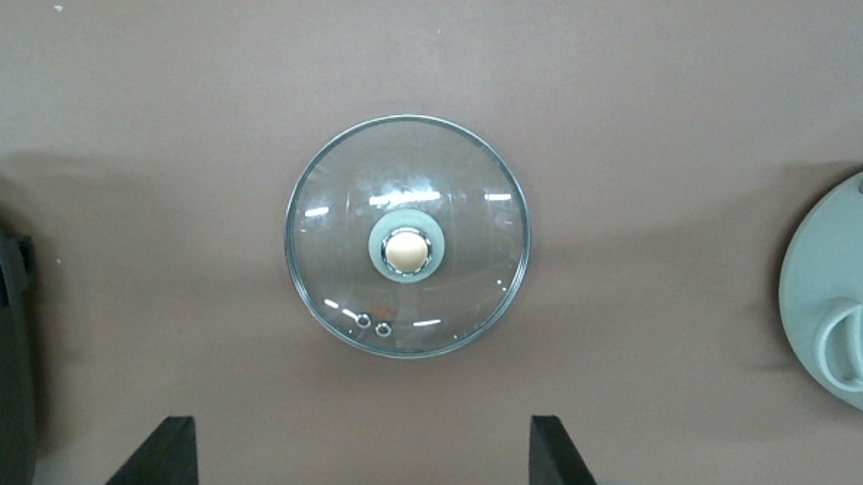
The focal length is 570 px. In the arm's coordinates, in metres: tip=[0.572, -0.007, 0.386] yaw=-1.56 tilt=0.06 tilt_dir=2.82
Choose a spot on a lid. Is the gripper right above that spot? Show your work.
Lid: at (406, 219)
Spot straight below the gripper: (397, 221)
Offset right in the image ≈ 0.009 m
Offset up in the image ≈ 0.002 m
Image right, in the arm's axes = (cos(yaw), sin(yaw)) = (cos(-1.56), sin(-1.56)) = (0.011, -1.000)
Image up, in the arm's axes = (-sin(yaw), cos(yaw)) = (1.000, 0.011)
Move = offset right × image right + offset up × image up = 0.009 × (0.011, -1.000) + 0.002 × (1.000, 0.011) = (0.002, -0.009) m
Target = tip + move = (0.572, -0.007) + (0.002, -0.009) = (0.574, -0.016) m
Length of the move = √(0.002² + (-0.009)²) = 0.009 m
Lined up (within 0.02 m)? 0.009 < 0.02, so yes
